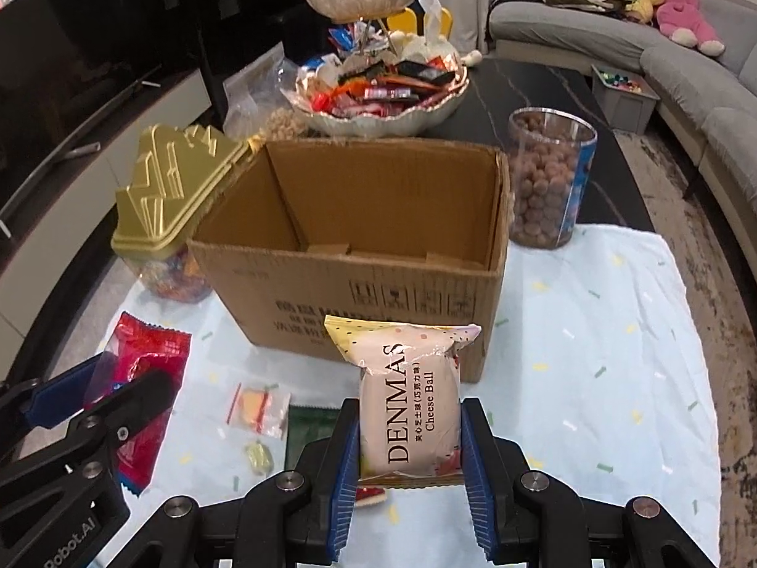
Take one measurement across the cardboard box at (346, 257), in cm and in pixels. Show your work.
Real size ≈ 19.9 cm
Edges: (330, 358), (365, 141)
Apparent size = √((365 - 330)² + (358 - 141)²) = 220 px
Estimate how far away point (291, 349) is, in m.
0.35
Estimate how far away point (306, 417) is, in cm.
31.6
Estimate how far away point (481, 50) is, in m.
2.03
